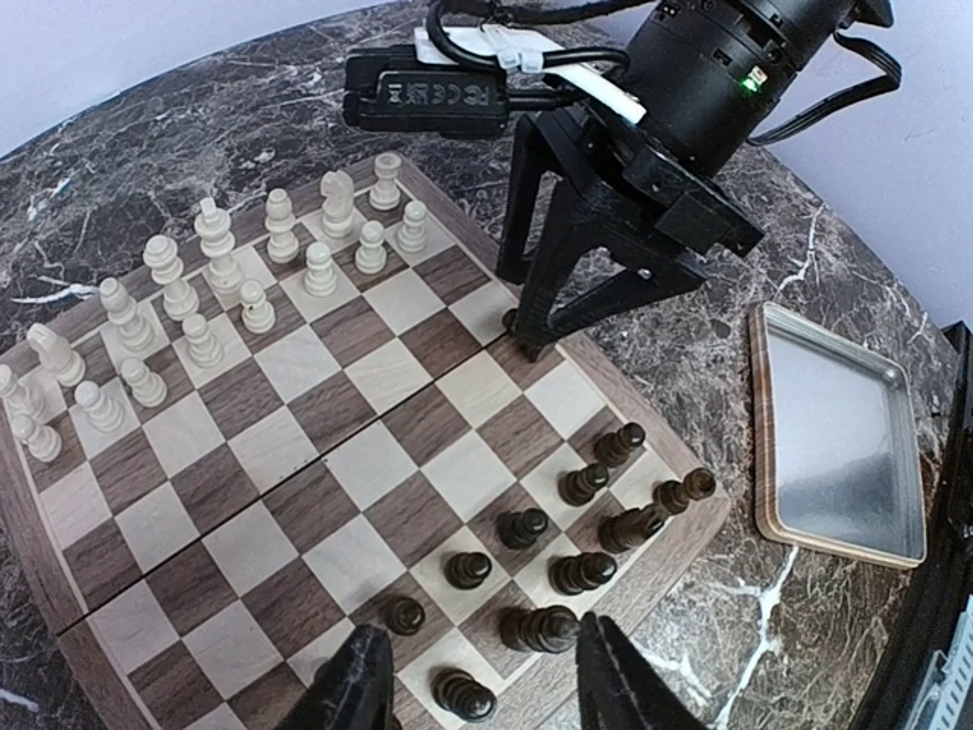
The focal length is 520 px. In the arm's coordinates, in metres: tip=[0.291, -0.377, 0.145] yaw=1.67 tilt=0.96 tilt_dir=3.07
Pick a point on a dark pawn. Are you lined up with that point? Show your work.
Dark pawn: pixel (461, 695)
Where the gripper would land, going straight down: (422, 642)
Offset right in the picture ≈ 0.007 m
Offset up in the picture ≈ -0.018 m
Picture right, in the arm's axes = (cos(yaw), sin(yaw)) = (cos(1.67), sin(1.67)) = (-0.099, 0.995)
Picture up, in the arm's axes = (-sin(yaw), cos(yaw)) = (-0.995, -0.099)
Move = offset right × picture right + offset up × picture up = 0.007 × (-0.099, 0.995) + (-0.018) × (-0.995, -0.099) = (0.017, 0.009) m
New position = tip + move = (0.291, -0.377) + (0.017, 0.009) = (0.308, -0.368) m
Length of the move = √(0.017² + 0.009²) = 0.019 m
Lined up (within 0.02 m)? 0.019 < 0.02, so yes
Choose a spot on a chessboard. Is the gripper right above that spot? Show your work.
Chessboard: pixel (204, 546)
Where the gripper would land, going straight down: (422, 642)
Offset right in the picture ≈ -0.088 m
Offset up in the picture ≈ 0.030 m
Picture right, in the arm's axes = (cos(yaw), sin(yaw)) = (cos(1.67), sin(1.67)) = (-0.099, 0.995)
Picture up, in the arm's axes = (-sin(yaw), cos(yaw)) = (-0.995, -0.099)
Move = offset right × picture right + offset up × picture up = -0.088 × (-0.099, 0.995) + 0.030 × (-0.995, -0.099) = (-0.021, -0.091) m
New position = tip + move = (0.291, -0.377) + (-0.021, -0.091) = (0.270, -0.468) m
Length of the move = √((-0.021)² + (-0.091)²) = 0.093 m
Lined up (within 0.02 m)? 0.093 ≥ 0.02, so no
